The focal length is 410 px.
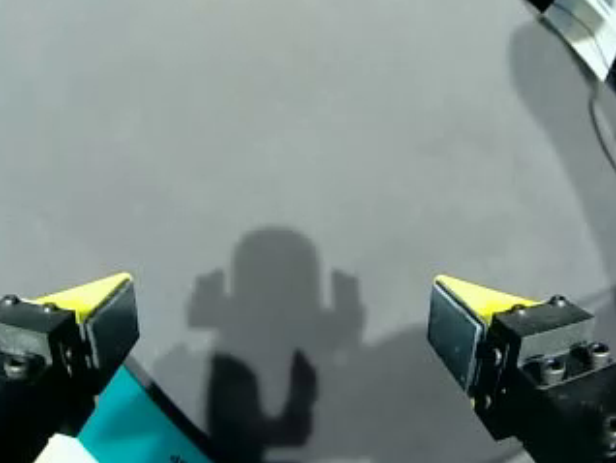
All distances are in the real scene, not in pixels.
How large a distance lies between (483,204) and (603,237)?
0.579 ft

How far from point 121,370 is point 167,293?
78 millimetres

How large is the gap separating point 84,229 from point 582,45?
0.99 m

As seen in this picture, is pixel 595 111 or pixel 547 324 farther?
pixel 595 111

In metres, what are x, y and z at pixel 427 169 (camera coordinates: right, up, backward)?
(0.110, 0.054, -0.364)

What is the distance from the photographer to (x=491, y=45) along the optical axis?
1.312ft

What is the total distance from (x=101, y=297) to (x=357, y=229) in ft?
0.88

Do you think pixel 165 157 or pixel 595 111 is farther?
pixel 595 111

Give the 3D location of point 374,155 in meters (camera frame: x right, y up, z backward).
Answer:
(0.060, 0.066, -0.359)

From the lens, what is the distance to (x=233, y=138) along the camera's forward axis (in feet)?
1.12

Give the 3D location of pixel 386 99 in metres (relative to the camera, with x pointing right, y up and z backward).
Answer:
(0.075, 0.123, -0.369)

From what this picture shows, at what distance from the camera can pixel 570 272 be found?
37.0cm

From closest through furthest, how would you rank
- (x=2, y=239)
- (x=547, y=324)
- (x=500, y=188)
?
(x=547, y=324) → (x=2, y=239) → (x=500, y=188)

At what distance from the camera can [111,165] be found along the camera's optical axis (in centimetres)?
32.3

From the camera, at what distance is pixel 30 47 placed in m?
0.32

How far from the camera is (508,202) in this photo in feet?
1.22

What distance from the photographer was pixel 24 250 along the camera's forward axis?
0.985 ft

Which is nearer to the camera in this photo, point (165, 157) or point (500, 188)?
point (165, 157)

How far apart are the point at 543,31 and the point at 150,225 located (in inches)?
19.90

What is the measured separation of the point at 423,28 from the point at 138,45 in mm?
300

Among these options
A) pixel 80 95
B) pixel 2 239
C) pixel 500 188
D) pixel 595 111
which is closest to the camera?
pixel 2 239

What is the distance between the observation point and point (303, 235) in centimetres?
33.9

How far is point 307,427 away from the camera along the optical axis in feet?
1.04
